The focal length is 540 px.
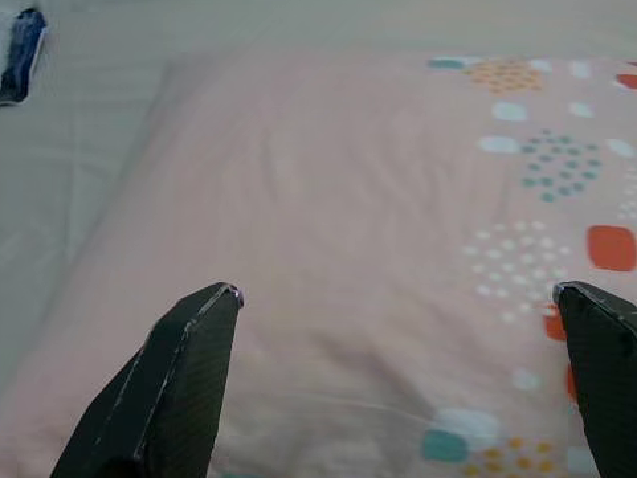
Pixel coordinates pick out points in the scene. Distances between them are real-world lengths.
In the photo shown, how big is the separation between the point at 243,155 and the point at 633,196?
0.246 metres

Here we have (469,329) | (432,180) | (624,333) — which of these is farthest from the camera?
(432,180)

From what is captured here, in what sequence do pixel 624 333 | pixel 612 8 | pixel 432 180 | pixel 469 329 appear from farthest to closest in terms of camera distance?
pixel 612 8 → pixel 432 180 → pixel 469 329 → pixel 624 333

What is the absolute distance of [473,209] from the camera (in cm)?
31.6

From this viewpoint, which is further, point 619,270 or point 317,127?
point 317,127

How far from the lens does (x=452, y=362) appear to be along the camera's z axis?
0.281 m

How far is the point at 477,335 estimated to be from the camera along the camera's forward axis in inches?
11.09

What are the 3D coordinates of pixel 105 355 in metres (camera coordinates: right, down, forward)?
(-0.118, 0.065, 0.310)

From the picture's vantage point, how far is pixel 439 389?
28.0cm

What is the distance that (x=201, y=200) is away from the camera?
34.9 centimetres

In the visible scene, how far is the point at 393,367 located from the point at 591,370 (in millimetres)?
198

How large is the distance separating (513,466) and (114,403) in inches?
10.19

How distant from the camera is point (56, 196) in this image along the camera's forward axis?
0.604 m

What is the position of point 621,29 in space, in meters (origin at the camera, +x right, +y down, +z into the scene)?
(0.438, -0.303, 0.751)

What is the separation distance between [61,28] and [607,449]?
2.928ft

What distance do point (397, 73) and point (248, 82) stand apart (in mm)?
111

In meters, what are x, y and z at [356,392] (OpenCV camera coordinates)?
(0.021, 0.083, 0.291)

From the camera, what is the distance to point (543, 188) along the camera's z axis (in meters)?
0.319

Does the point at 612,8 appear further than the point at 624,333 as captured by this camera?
Yes

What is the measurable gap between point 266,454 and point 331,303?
0.092 m

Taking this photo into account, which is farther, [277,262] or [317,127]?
[317,127]

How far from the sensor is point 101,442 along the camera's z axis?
6.9 centimetres

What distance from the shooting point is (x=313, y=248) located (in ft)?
1.039
